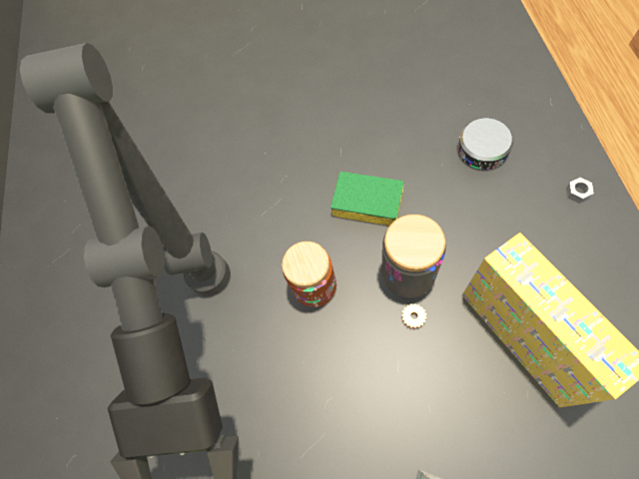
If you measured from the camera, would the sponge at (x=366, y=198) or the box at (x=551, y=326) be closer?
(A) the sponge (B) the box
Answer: B
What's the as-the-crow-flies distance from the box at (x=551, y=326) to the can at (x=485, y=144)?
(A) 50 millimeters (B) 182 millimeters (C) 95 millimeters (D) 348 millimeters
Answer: D
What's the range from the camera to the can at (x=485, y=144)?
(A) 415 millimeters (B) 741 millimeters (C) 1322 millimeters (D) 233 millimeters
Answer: B
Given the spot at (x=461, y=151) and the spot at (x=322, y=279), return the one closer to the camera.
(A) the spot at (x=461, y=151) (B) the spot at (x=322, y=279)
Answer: B
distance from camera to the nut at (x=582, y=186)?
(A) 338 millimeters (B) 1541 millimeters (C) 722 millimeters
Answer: C
